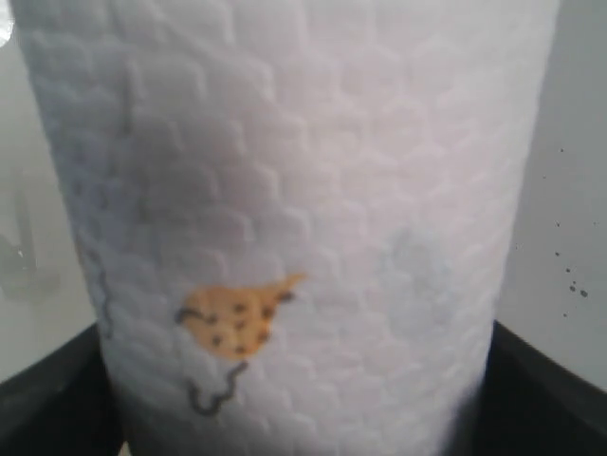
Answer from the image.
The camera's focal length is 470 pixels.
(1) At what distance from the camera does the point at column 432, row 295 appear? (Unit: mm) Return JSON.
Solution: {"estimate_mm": 63}
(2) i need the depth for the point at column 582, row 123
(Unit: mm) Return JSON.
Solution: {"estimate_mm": 392}
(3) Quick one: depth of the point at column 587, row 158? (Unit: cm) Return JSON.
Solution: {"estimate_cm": 39.3}
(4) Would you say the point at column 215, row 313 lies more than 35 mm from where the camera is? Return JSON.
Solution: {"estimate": true}
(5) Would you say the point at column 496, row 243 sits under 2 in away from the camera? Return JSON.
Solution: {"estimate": false}
